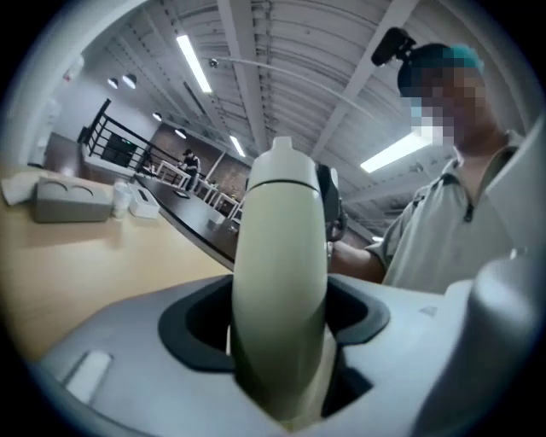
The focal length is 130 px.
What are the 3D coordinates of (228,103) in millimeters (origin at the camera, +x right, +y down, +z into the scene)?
(-1187, -2821, 2628)

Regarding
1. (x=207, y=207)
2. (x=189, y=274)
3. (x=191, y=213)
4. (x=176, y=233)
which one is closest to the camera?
(x=189, y=274)

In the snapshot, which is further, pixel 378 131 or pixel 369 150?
pixel 369 150

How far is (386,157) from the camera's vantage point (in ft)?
3.723

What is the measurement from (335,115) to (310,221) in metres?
2.016

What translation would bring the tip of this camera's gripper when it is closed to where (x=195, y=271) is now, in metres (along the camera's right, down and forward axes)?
(-0.276, 0.151, 0.267)

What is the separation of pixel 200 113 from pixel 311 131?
344.5 centimetres

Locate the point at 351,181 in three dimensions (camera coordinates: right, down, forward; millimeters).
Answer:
(2077, -841, 3116)

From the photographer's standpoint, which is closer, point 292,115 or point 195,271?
point 195,271

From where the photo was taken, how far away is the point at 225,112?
10.062 feet

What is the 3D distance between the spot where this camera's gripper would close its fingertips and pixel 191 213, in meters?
0.959

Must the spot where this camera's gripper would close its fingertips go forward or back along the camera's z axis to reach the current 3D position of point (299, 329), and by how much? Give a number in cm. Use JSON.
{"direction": "back", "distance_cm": 4.4}

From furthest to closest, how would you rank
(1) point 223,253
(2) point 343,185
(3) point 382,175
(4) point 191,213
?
(2) point 343,185 > (3) point 382,175 > (4) point 191,213 > (1) point 223,253

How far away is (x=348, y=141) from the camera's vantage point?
1985 mm

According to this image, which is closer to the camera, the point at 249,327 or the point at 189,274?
the point at 249,327

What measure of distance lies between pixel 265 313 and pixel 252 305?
11 mm

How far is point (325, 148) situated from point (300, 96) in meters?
1.257

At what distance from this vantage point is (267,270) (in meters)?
0.077

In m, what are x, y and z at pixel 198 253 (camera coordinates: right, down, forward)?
(-0.319, 0.175, 0.482)

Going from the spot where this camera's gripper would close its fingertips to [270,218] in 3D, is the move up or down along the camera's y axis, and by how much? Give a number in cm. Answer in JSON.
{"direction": "up", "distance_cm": 4.9}

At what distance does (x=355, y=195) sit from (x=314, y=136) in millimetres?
1979

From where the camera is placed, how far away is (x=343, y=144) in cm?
213.7

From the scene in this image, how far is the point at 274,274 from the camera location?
0.075m

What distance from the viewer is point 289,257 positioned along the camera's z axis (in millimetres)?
79

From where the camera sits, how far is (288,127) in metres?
2.580

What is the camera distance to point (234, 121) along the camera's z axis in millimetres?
3411
